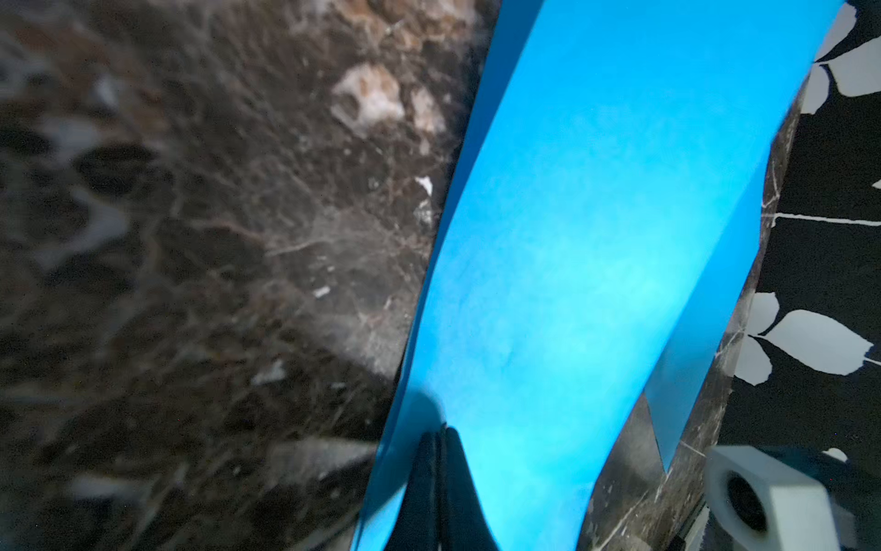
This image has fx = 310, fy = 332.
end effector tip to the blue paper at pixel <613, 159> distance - 9.4 cm
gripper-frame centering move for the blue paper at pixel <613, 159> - 5.0 cm to the right / 7.4 cm up
